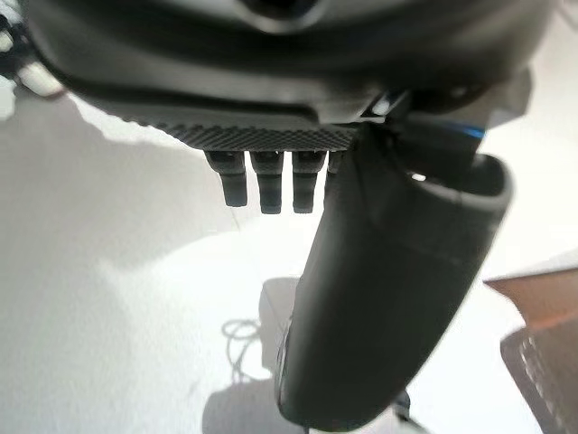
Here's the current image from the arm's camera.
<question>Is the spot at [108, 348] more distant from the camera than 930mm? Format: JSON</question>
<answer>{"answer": false}</answer>
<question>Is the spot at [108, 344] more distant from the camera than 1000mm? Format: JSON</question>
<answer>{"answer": false}</answer>
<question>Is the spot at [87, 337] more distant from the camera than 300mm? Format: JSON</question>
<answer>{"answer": true}</answer>
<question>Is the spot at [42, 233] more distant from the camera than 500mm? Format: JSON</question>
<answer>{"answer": true}</answer>
